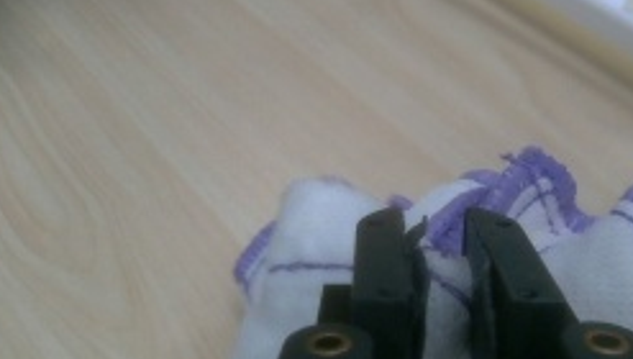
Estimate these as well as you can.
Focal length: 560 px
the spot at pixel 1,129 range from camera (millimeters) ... 257
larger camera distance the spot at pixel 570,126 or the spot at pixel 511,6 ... spot at pixel 511,6
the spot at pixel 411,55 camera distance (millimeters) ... 259
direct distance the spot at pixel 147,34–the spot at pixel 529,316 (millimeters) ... 257
